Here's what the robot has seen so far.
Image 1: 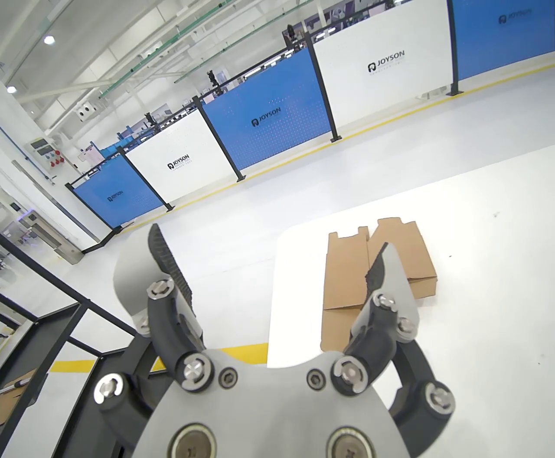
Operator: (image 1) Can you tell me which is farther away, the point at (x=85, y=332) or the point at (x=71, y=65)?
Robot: I think the point at (x=71, y=65).
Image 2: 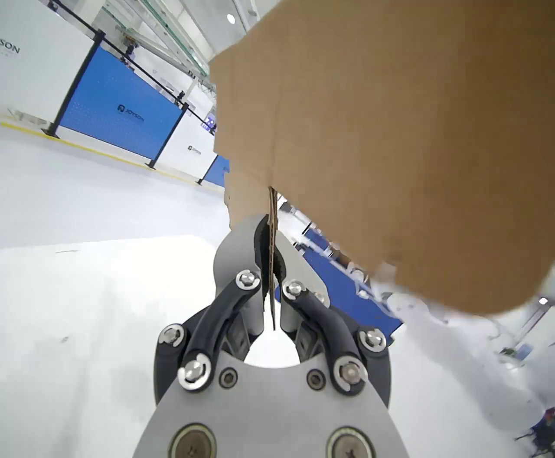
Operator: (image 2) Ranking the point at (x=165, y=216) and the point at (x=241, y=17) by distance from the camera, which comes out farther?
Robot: The point at (x=241, y=17) lies farther out.
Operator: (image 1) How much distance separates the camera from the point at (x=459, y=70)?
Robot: Approximately 205 centimeters.
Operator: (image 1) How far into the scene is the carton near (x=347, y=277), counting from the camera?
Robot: It's 33 centimeters away.
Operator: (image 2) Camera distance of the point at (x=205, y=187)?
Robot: About 477 centimeters.
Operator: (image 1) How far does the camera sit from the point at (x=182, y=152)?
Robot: Close to 286 centimeters.
